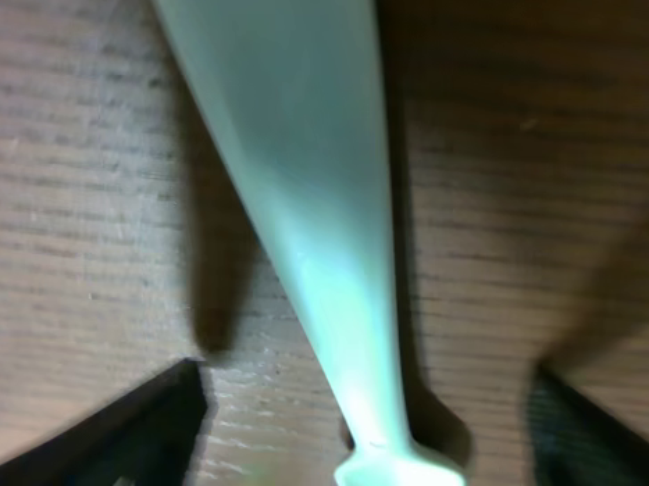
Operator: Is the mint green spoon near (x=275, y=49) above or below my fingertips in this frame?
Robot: above
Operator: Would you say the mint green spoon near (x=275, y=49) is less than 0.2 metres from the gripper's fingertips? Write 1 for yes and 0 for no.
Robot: 1
